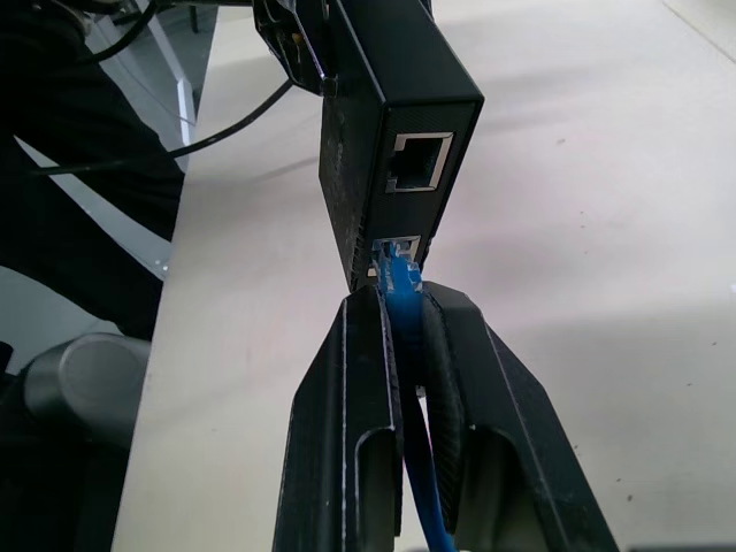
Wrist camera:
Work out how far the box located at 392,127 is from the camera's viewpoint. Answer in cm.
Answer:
7.6 centimeters from the camera.
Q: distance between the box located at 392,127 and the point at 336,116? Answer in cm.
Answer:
Roughly 3.0 centimeters.
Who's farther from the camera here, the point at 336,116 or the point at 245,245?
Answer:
The point at 245,245 is the more distant one.
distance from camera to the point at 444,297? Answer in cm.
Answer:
It's about 8.5 centimeters away.
